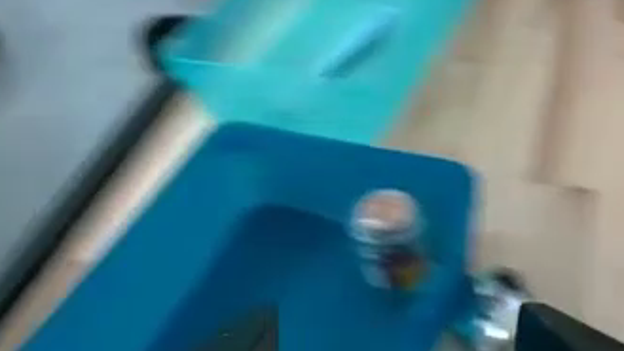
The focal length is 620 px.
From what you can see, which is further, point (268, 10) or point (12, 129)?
point (12, 129)

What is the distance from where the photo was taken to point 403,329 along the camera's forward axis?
0.339 meters

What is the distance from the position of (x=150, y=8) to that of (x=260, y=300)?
2.821 meters

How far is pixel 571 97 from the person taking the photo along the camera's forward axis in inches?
17.36

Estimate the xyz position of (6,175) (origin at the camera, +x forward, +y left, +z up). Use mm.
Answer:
(2289, 1105, -4)

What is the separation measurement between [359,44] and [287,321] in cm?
27.5

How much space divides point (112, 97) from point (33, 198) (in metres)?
0.540

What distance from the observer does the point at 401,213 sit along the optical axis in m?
0.322

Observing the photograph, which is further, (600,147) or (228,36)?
(228,36)

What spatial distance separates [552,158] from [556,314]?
330 mm

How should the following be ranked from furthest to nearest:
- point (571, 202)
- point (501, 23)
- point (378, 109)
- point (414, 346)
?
1. point (501, 23)
2. point (378, 109)
3. point (571, 202)
4. point (414, 346)

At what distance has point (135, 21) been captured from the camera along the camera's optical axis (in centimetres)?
291.7

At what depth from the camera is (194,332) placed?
1.243ft

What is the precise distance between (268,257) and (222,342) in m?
0.321

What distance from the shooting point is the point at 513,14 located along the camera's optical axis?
1.760ft

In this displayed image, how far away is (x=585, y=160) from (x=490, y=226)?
0.082m

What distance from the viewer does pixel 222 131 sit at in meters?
0.413

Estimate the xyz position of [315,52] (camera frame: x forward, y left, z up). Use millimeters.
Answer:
(567, -4, 111)

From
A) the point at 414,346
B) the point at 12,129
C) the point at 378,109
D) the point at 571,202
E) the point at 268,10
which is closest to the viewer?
the point at 414,346

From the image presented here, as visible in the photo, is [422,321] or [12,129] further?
[12,129]

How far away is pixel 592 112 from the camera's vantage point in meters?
0.424

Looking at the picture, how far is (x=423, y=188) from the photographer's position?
35.0cm

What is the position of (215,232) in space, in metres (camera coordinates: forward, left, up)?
(0.422, 0.065, -0.039)
